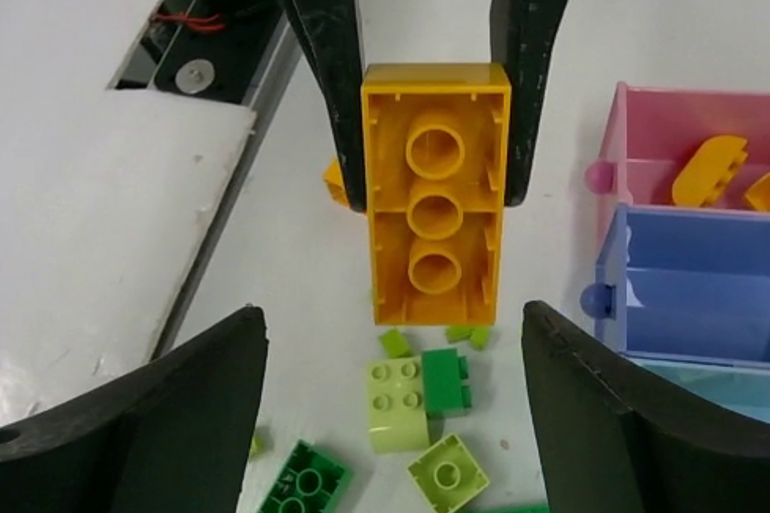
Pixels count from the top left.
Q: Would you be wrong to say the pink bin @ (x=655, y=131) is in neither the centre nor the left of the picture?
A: no
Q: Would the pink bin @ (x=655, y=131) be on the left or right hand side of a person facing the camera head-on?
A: left
